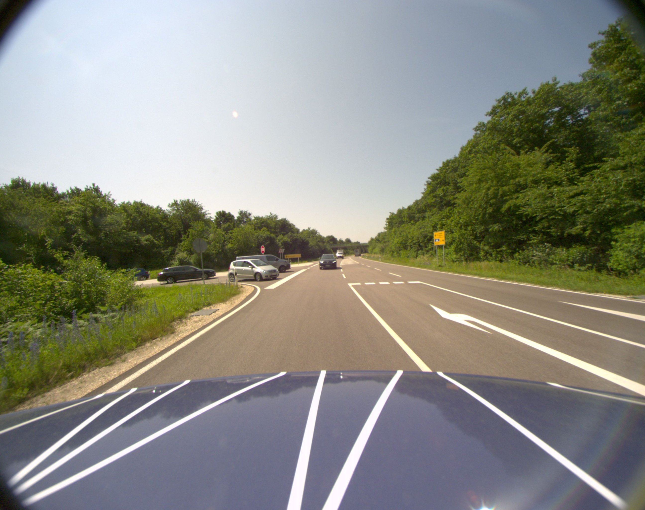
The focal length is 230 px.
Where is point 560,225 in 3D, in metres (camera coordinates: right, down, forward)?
(14.55, -1.99, 13.96)

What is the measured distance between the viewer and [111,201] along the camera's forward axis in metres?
34.3

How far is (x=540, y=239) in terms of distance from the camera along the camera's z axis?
15153mm

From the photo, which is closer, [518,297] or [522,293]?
[518,297]

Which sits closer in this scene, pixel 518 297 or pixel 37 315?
pixel 37 315

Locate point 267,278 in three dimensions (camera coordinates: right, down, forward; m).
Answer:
(-3.83, 1.40, 15.31)

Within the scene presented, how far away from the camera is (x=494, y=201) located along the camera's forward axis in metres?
16.8

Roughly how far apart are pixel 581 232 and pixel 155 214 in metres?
59.6

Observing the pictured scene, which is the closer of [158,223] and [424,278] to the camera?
[424,278]

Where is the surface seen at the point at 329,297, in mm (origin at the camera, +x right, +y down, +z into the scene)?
(226, 1579, 8908)

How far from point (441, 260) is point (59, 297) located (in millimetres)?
25199

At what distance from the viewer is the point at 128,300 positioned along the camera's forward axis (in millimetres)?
8763

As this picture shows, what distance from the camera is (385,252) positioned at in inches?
2529

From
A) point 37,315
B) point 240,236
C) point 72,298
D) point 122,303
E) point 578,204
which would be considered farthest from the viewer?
point 240,236

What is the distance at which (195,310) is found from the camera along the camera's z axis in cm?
725

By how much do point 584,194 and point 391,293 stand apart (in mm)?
13947

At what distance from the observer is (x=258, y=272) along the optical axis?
1532 centimetres

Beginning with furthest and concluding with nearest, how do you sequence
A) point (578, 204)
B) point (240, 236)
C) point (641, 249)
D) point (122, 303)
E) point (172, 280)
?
point (240, 236)
point (172, 280)
point (578, 204)
point (641, 249)
point (122, 303)

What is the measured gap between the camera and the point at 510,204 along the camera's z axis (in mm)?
15721

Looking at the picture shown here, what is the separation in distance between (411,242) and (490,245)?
60.0 feet

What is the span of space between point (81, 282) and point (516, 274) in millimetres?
20179

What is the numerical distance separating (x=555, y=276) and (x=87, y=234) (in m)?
48.9

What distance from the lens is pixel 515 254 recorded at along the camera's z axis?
56.1 ft
